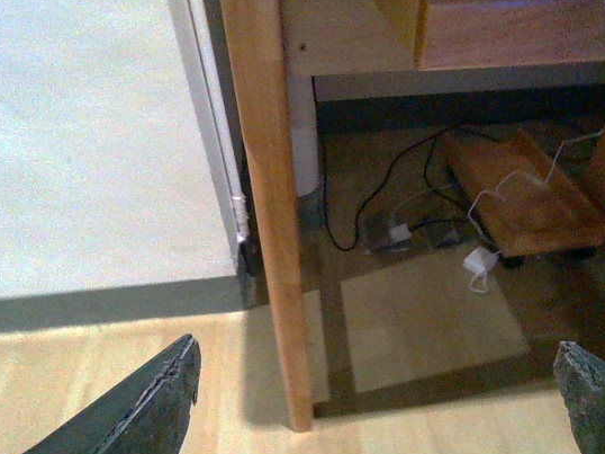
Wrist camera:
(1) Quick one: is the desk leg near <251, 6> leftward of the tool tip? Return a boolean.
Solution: True
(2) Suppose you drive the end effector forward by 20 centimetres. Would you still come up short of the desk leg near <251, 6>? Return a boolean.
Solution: True
